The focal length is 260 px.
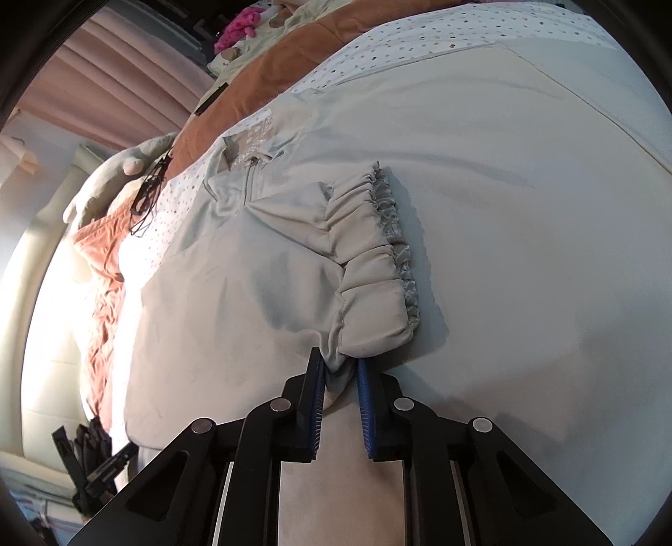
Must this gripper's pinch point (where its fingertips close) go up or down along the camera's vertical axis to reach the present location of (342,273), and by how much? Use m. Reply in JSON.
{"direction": "up", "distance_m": 0.045}

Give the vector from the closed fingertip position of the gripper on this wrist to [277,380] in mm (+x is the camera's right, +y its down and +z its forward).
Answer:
(-34, 12, 2)

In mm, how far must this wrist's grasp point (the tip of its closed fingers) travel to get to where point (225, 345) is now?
85

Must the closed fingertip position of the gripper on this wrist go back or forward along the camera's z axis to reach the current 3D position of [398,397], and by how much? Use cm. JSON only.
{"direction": "back", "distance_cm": 4.7}

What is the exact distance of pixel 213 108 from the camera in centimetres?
41.8

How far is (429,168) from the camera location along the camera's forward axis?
13.7 cm

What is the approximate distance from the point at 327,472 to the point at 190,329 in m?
0.179

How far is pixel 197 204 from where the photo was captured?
1.062 feet

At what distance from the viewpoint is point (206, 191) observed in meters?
0.320

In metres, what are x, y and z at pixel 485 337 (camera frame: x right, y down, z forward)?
(0.059, 0.019, 0.091)

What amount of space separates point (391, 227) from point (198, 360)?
17.8 centimetres

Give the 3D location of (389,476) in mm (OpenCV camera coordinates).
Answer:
(22, 80, 89)

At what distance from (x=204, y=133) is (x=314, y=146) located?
400 mm

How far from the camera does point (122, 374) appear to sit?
39.0cm

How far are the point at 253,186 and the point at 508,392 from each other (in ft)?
0.934

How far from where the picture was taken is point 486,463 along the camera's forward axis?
0.048 meters

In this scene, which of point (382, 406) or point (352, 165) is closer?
point (382, 406)

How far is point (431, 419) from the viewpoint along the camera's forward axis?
0.067 metres

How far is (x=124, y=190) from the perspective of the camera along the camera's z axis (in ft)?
2.162

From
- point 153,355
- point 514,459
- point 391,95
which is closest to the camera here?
point 514,459

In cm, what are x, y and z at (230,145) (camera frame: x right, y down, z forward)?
(-16.8, -22.5, 33.6)

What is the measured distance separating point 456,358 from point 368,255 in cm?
6.1

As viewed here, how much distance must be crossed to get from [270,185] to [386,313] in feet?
0.634

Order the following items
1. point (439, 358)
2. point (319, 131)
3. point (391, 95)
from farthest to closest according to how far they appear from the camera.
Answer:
point (319, 131) → point (391, 95) → point (439, 358)

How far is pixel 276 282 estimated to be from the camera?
148 mm

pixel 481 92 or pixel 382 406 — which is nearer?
pixel 382 406

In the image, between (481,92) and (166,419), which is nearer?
(481,92)
